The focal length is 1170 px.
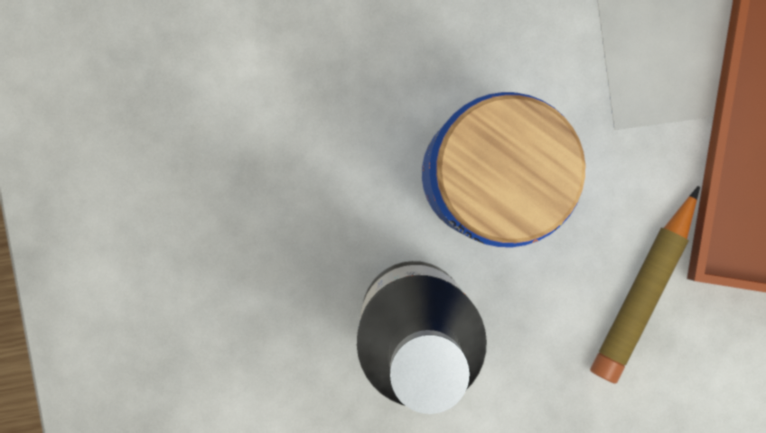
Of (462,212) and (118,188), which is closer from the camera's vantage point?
(462,212)

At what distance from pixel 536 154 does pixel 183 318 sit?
0.250m

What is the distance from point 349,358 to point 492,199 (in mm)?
183

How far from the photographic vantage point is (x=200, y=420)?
67.6 centimetres

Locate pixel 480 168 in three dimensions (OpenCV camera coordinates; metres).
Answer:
(0.044, -0.022, 0.532)

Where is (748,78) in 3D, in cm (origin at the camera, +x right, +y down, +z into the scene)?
(20.9, -7.9, 66.7)

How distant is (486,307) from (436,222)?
5.7 cm

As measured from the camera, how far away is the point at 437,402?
0.443m

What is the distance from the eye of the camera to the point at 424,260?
0.674m

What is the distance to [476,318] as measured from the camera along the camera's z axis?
529 millimetres

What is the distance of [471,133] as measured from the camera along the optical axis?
0.531 meters

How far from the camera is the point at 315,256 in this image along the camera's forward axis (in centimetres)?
67.4

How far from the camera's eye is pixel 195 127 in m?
0.672

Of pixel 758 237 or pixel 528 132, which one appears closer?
pixel 528 132

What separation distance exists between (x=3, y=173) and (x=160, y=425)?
0.172 meters

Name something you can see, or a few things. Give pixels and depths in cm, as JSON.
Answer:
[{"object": "bottle", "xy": [420, 337], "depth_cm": 44.3}, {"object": "marker", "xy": [644, 293], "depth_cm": 65.7}]

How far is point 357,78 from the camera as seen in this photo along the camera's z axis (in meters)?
0.672

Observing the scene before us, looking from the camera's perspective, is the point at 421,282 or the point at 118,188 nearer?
the point at 421,282
